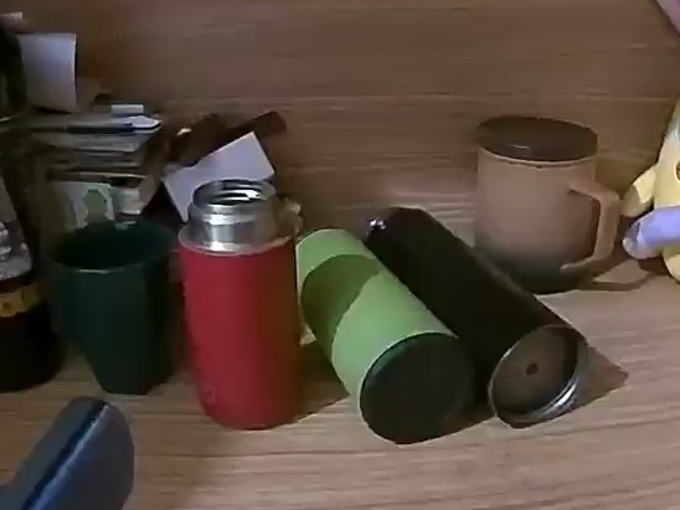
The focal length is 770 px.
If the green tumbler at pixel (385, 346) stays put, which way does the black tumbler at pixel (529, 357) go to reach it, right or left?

Left.

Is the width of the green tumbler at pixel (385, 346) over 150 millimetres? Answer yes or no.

No.

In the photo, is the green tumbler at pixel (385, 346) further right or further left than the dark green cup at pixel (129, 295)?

Right.

